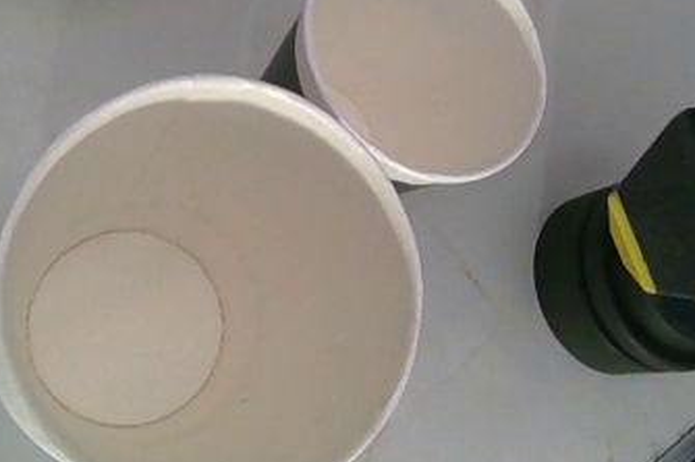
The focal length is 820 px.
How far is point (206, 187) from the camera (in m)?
0.22
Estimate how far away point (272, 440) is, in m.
0.19
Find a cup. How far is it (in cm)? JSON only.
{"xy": [200, 326], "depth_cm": 31.4}
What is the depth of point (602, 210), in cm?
37.1
